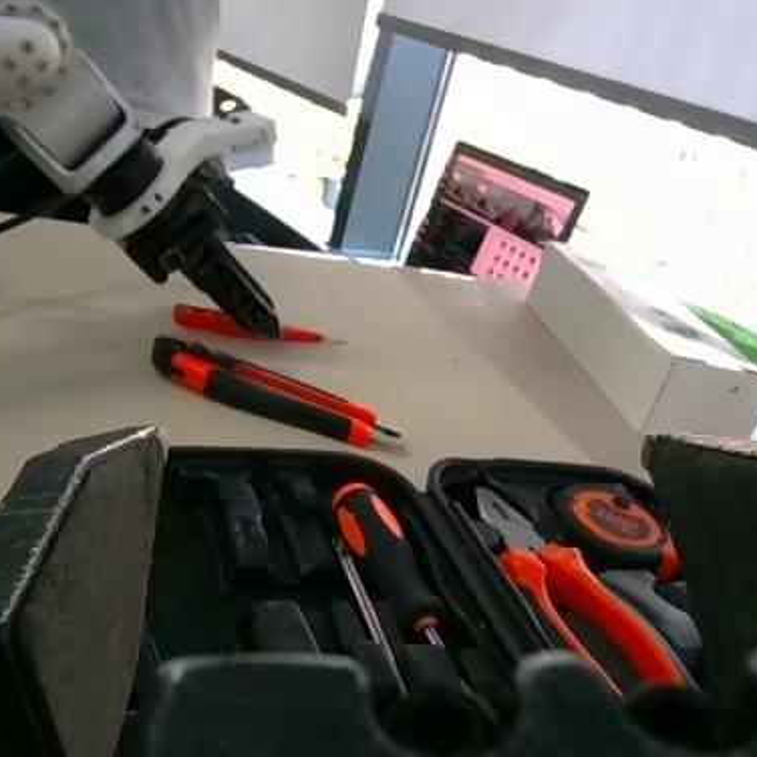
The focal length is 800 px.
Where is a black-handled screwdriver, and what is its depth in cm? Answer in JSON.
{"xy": [371, 530], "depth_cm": 34.3}
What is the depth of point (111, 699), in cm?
7.7
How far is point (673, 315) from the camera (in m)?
0.652
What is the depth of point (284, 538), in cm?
33.7
